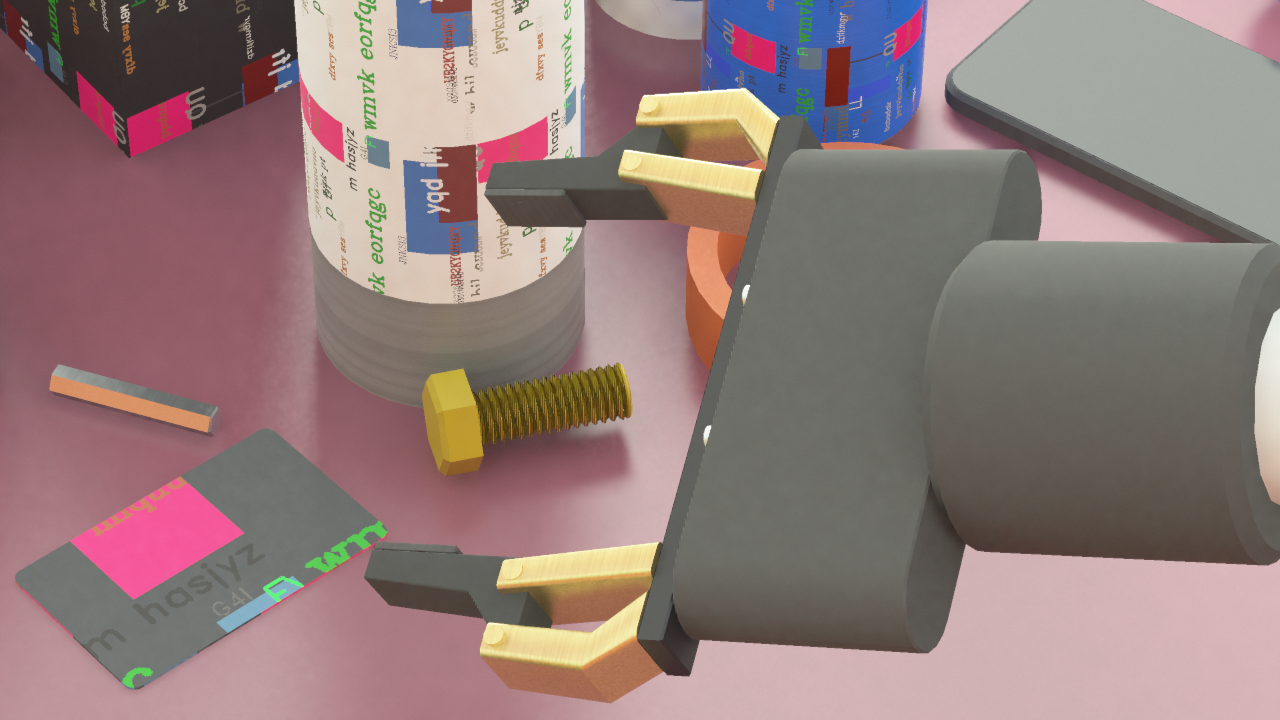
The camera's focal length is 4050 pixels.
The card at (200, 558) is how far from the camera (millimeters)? 1074
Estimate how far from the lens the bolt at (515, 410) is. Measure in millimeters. 1092
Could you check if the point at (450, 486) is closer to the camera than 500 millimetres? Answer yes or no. no
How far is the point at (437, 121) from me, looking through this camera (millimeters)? 1044
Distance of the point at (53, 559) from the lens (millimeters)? 1073
